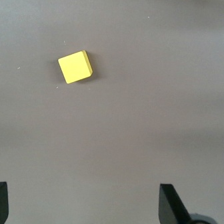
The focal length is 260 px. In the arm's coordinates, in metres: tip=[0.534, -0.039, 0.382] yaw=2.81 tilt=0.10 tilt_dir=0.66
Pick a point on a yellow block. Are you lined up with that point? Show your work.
Yellow block: at (75, 66)
Spot straight below the gripper: (106, 88)
Gap right in the image ≈ -0.055 m
Gap up in the image ≈ 0.049 m
Image right, in the arm's axes = (cos(yaw), sin(yaw)) = (cos(2.81), sin(2.81)) = (-0.946, 0.326)
Image up, in the arm's axes = (-sin(yaw), cos(yaw)) = (-0.326, -0.946)
Move = gap right × image right + gap up × image up = -0.055 × (-0.946, 0.326) + 0.049 × (-0.326, -0.946) = (0.036, -0.064) m
New position = tip + move = (0.534, -0.039) + (0.036, -0.064) = (0.570, -0.103) m
Length of the move = √(0.036² + (-0.064)²) = 0.073 m
Lined up (within 0.02 m)? 0.073 ≥ 0.02, so no
